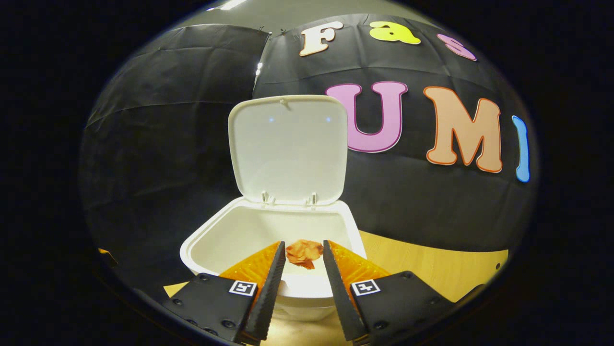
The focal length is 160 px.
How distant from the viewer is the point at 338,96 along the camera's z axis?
539 mm

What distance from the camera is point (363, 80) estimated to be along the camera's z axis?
0.453 meters

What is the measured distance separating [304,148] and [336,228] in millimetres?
166

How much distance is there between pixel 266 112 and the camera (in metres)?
0.216

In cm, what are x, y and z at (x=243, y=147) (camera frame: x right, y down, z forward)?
(-10.1, -7.8, 24.6)

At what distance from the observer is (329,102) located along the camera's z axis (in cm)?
20.6

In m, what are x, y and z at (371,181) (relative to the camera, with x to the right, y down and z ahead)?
(0.259, -0.029, 0.568)

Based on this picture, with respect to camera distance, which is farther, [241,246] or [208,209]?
[208,209]

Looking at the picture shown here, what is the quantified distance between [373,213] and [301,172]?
0.465 meters

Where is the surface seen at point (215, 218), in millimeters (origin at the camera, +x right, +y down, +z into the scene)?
(-143, 56, 223)

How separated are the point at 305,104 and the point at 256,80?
951 mm

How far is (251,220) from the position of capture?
0.288 metres

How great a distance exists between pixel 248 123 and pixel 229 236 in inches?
8.45

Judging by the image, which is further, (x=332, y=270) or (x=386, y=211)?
(x=386, y=211)

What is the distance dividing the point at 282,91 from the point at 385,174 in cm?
70.1

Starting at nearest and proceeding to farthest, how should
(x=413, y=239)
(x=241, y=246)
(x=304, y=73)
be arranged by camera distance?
(x=241, y=246)
(x=413, y=239)
(x=304, y=73)

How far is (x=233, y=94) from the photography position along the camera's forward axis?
25.72 inches

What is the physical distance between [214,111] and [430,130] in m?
0.905

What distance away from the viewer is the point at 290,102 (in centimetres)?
20.8

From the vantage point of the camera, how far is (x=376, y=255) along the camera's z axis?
1.504 feet

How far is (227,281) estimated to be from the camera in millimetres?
69

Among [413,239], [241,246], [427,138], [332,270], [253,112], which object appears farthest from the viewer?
[413,239]

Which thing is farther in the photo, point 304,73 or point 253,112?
point 304,73
